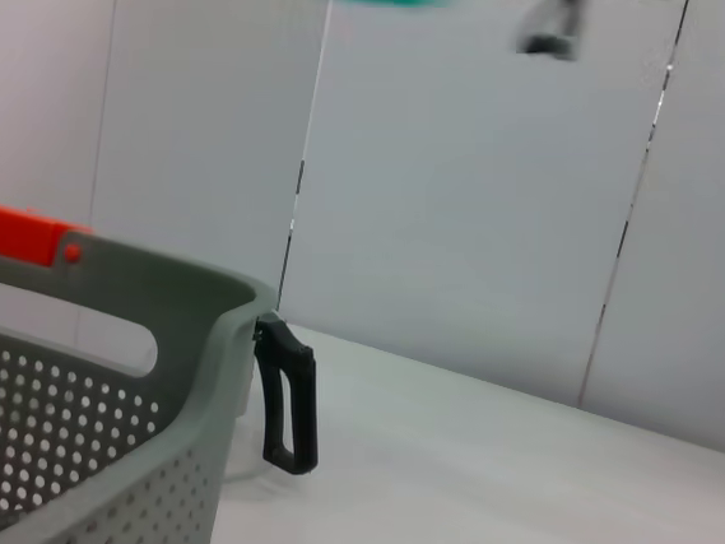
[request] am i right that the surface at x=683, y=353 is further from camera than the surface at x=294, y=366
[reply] Yep.
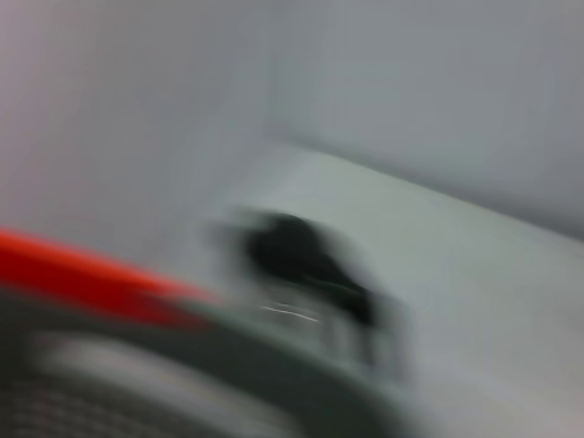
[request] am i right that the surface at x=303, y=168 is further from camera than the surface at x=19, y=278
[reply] Yep.
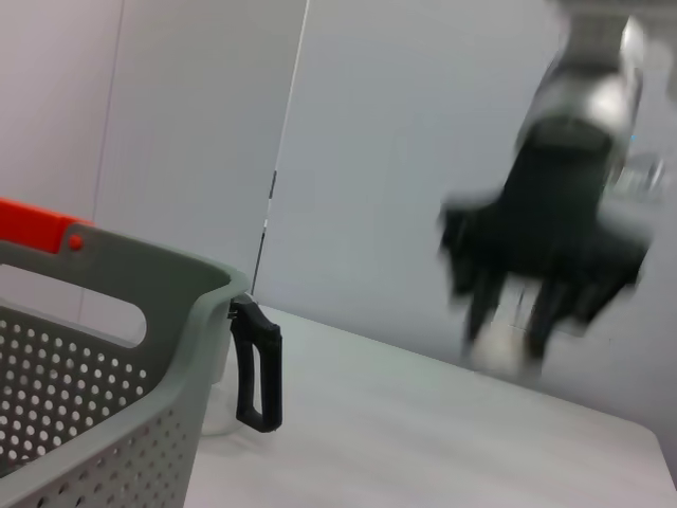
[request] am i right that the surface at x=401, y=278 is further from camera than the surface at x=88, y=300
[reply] Yep.
